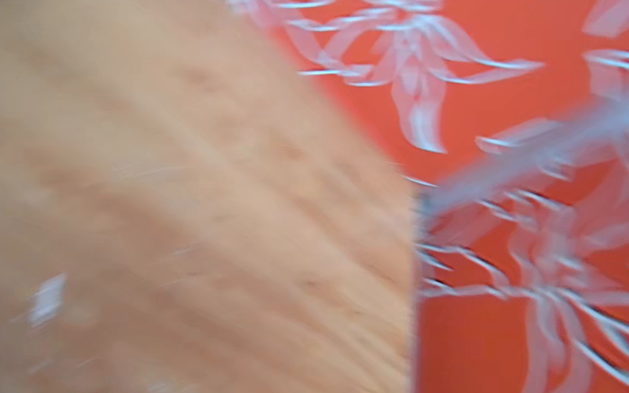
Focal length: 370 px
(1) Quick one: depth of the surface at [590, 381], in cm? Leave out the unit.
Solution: 38.5
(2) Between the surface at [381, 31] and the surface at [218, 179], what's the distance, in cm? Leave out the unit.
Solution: 31.2
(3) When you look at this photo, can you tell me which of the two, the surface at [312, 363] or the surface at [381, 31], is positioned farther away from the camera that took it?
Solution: surface at [381, 31]
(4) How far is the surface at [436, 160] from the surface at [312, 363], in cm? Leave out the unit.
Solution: 41.5
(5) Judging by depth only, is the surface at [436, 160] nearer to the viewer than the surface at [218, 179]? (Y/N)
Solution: N.
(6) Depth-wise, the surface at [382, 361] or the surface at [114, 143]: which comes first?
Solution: surface at [114, 143]
